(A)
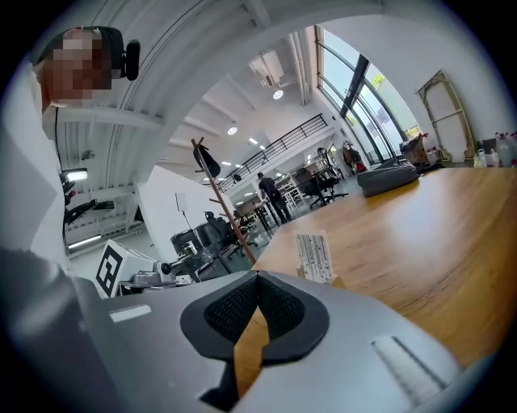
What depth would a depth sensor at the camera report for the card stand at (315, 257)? 0.7 ft
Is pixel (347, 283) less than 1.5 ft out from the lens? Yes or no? Yes
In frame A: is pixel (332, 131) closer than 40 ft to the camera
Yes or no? Yes
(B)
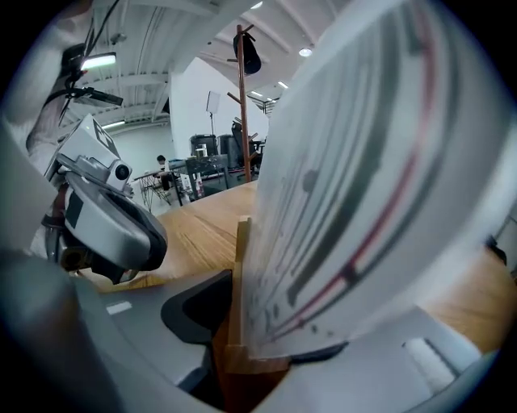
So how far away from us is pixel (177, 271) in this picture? 0.7 ft
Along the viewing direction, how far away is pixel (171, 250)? 0.8 ft
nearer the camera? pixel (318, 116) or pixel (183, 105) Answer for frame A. Pixel (183, 105)
